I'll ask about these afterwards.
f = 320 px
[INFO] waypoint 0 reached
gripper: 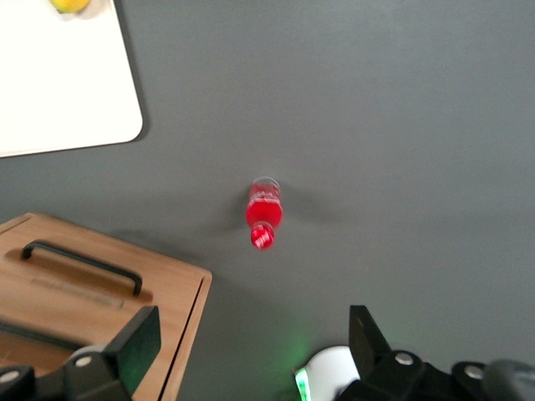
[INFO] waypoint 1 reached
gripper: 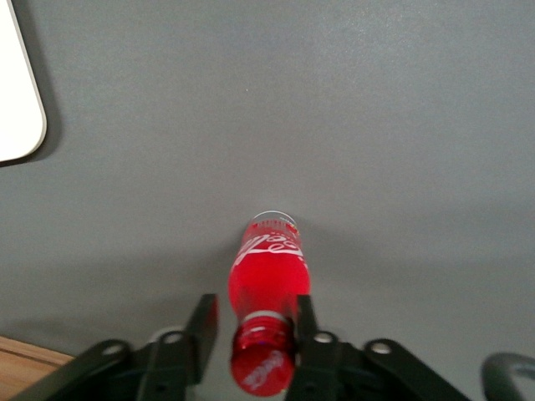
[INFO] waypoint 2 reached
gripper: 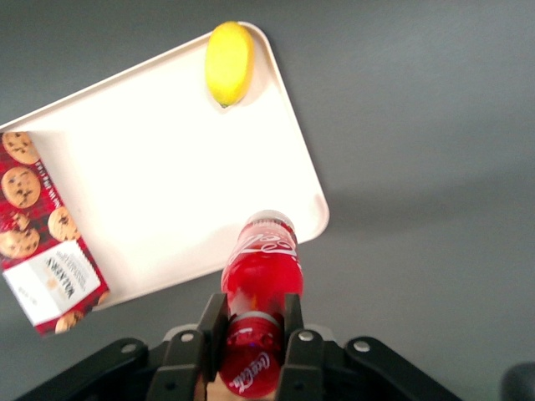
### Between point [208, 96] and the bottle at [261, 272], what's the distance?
26 cm

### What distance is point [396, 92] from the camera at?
36 cm

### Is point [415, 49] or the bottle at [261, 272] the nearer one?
the bottle at [261, 272]

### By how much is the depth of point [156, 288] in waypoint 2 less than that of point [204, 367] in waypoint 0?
23 cm

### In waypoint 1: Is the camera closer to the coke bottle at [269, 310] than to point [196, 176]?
yes

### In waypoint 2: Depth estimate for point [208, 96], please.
37 cm

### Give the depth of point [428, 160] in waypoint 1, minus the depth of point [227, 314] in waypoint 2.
15 cm

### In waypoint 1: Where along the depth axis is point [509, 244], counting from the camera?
31 cm

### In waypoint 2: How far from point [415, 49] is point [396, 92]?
5 cm

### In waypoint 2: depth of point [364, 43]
35 cm

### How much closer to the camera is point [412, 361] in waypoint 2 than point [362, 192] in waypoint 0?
10 cm

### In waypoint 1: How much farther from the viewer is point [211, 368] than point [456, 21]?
5 cm

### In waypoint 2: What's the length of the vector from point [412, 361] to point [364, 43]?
42 cm

